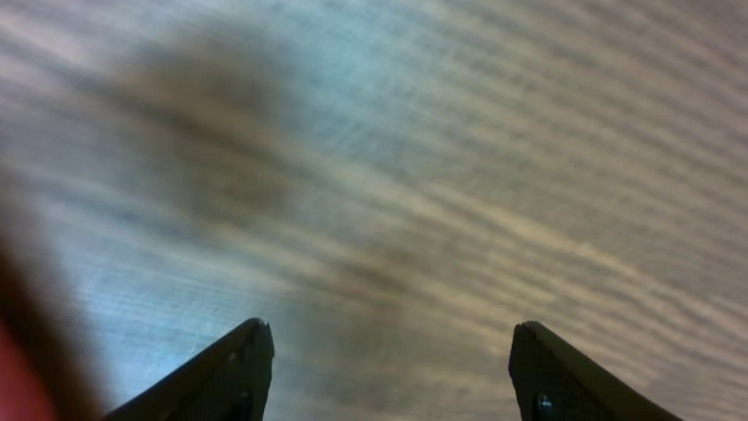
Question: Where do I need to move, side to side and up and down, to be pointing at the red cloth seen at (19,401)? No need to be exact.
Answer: 10 cm left / 3 cm down

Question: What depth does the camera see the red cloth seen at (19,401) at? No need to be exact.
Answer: 11 cm

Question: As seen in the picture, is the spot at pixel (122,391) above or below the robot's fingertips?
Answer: below

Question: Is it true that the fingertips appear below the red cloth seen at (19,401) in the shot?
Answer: no

